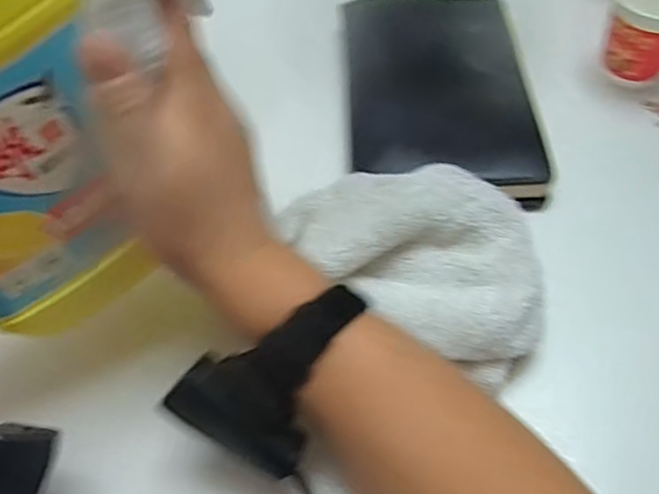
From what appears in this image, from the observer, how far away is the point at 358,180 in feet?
1.263

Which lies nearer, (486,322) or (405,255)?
(486,322)

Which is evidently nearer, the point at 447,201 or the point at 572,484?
the point at 572,484

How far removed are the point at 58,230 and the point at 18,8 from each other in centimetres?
9.9

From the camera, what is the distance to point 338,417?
0.282 metres

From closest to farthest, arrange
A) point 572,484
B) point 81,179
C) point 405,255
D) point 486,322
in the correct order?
point 572,484, point 81,179, point 486,322, point 405,255

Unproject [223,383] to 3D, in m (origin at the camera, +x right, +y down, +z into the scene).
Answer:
(-0.047, 0.064, 0.288)

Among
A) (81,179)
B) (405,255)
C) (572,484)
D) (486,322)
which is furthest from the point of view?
(405,255)

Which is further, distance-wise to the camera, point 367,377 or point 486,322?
point 486,322

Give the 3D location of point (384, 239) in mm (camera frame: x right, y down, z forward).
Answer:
(34, -3, 359)

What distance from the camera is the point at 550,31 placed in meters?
0.663

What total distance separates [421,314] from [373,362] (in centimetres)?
7.6

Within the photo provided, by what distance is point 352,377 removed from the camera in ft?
0.913

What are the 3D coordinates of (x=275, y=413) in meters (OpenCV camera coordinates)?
(-0.024, 0.079, 0.289)

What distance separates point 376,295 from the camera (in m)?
0.359

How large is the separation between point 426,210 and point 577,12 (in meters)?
0.423

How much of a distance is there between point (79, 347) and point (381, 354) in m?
0.244

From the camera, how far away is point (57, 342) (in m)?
0.427

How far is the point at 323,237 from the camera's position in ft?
1.247

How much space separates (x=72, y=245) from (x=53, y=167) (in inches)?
1.70

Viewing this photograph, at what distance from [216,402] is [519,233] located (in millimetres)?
193

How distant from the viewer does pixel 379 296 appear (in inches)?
14.08

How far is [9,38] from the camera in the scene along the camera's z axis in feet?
0.827
